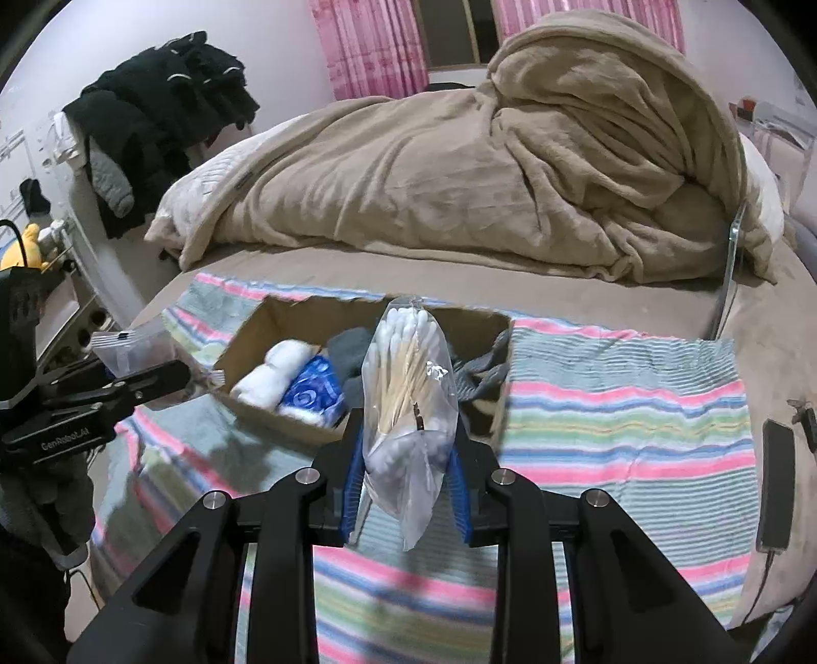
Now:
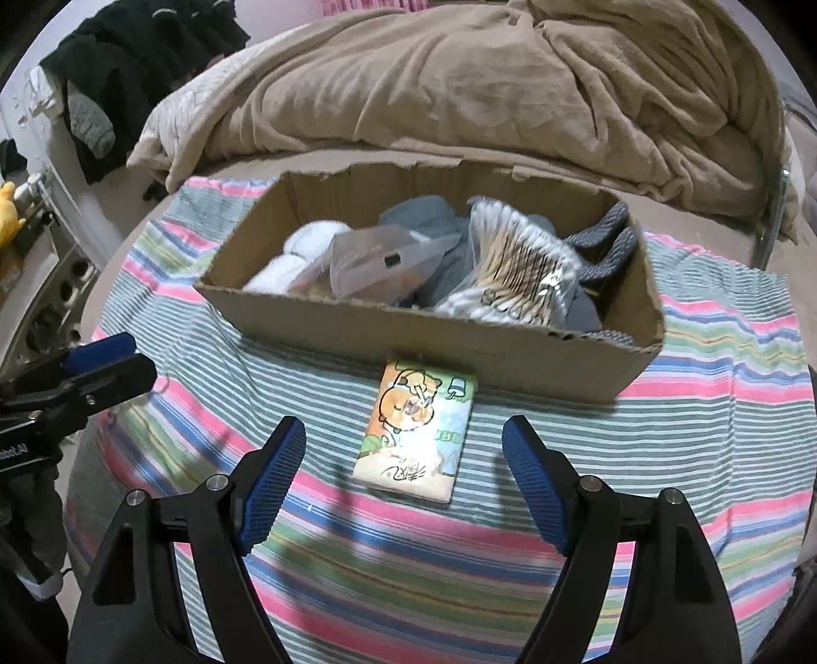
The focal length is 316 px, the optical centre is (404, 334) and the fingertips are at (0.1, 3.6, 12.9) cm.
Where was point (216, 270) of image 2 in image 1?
[217, 369]
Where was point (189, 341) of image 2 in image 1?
[197, 418]
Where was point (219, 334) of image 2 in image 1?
[219, 416]
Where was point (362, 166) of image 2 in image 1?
[318, 298]
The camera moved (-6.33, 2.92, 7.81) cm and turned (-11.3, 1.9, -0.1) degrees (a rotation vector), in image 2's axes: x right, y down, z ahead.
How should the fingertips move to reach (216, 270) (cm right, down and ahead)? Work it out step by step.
Same point in image 1: (217, 369)
Lens distortion: too large to triangulate
Estimated depth ≈ 17.9 cm
Right of the camera ≈ -12.4 cm
Down from the camera ≈ -4.2 cm
Offset = (right, down, depth) − fingertips = (-12.4, -4.2, 17.9) − (0.1, 3.6, 12.9) = (-12.5, -7.8, 5.0) cm
If I closed now, would that point be between the fingertips? no
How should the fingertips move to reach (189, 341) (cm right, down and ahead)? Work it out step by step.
Same point in image 1: (197, 418)
Lens distortion: too large to triangulate
Estimated depth ≈ 20.9 cm
Right of the camera ≈ -17.1 cm
Down from the camera ≈ 0.5 cm
Offset = (right, down, depth) − fingertips = (-17.1, 0.5, 20.9) − (0.1, 3.6, 12.9) = (-17.2, -3.1, 8.0) cm
If I closed now, would that point be between the fingertips? no
